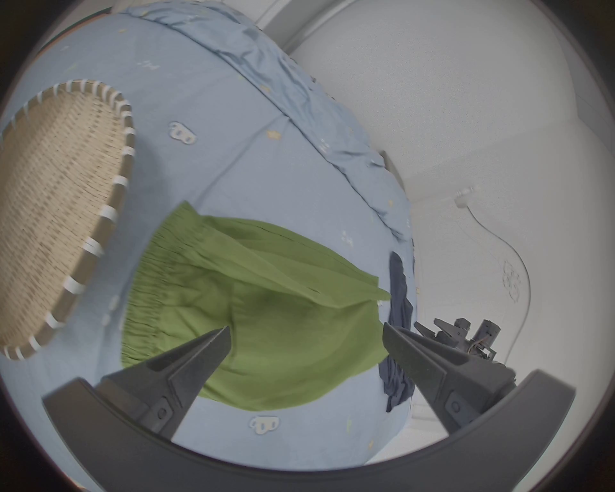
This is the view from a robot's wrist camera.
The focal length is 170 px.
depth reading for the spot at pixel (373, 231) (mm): 567
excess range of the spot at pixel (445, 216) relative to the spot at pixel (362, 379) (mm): 599
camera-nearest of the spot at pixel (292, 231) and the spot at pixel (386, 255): spot at pixel (292, 231)
